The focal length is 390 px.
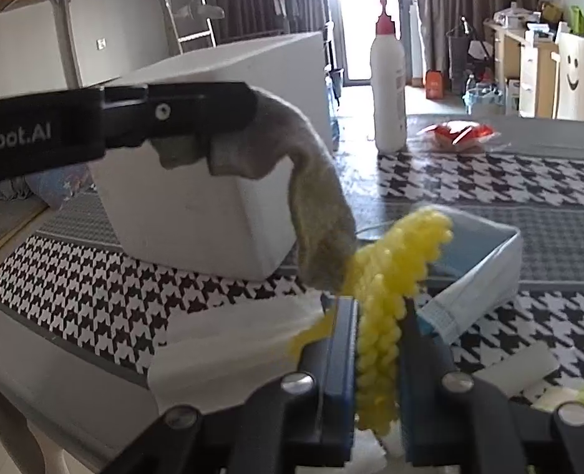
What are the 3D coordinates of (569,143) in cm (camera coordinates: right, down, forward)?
(37.0, -12.5, 40.5)

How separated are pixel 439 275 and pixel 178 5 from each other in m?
2.27

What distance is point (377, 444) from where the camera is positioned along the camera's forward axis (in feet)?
0.54

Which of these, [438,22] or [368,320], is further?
[438,22]

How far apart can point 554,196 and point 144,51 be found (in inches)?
135.37

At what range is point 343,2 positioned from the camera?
3.38 meters

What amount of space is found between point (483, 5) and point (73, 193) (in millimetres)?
3618

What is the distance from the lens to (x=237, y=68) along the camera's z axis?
0.22m

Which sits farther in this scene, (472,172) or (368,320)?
(472,172)

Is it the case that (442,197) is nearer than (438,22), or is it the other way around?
(442,197)

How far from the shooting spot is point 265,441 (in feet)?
0.21

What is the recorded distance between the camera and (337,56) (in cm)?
366.8

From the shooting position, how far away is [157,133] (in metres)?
0.12

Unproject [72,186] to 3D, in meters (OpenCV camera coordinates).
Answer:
(-0.853, -0.169, 1.280)

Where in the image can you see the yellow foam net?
(394, 285)

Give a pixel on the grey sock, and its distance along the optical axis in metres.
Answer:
(312, 217), 0.146 metres

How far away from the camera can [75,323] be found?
11.37 inches

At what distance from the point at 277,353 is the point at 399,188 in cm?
23.6

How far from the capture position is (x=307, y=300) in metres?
0.27
